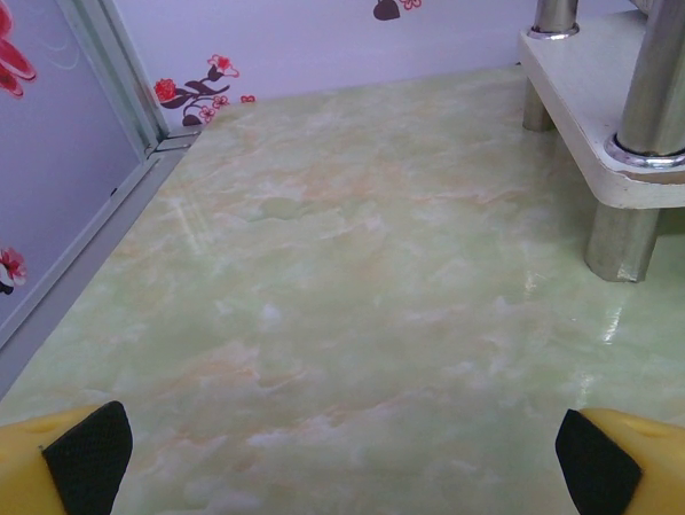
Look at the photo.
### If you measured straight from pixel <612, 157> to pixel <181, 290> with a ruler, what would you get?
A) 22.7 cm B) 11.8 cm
A) 22.7 cm

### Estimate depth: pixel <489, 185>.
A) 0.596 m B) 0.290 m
B) 0.290 m

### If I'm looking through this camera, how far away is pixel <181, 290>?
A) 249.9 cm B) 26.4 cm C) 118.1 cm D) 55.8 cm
B) 26.4 cm

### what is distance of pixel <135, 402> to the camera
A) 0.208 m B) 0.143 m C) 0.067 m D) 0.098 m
A) 0.208 m

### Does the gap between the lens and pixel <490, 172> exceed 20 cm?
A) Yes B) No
A) Yes

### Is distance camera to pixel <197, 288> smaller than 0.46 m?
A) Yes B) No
A) Yes

